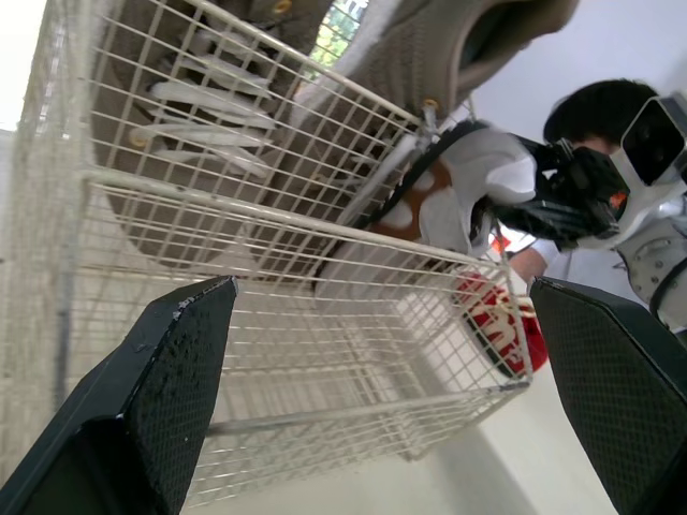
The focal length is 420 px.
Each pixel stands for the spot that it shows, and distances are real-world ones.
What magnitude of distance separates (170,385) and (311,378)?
229mm

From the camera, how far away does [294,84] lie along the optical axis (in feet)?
0.696

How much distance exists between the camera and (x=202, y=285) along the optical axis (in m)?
0.088

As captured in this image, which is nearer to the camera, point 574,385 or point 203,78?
point 574,385

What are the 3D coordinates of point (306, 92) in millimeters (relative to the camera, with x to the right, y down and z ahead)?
(-21, -89, 226)

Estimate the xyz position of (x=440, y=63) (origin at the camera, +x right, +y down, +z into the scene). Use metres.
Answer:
(0.049, -0.100, 0.216)

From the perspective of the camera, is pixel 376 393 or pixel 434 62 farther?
pixel 376 393

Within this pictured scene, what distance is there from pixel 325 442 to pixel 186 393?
0.518 feet

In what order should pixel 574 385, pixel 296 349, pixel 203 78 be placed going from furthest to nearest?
pixel 296 349, pixel 203 78, pixel 574 385

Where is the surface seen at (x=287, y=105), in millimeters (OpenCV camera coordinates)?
(-31, -81, 224)

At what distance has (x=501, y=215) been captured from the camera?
0.233 m

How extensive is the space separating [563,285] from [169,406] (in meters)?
0.079

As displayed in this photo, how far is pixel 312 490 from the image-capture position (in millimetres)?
221

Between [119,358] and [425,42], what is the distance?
20.9 cm

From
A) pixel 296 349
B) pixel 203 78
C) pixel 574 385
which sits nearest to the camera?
pixel 574 385

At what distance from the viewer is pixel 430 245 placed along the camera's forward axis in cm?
23.9

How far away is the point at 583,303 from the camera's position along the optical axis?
79mm

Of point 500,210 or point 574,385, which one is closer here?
point 574,385

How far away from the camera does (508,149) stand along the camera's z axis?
212 millimetres

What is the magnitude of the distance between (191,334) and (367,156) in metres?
0.201

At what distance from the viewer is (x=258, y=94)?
20.9 centimetres

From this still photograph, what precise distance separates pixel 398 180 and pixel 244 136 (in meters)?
0.094

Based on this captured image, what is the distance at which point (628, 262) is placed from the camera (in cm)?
29.8
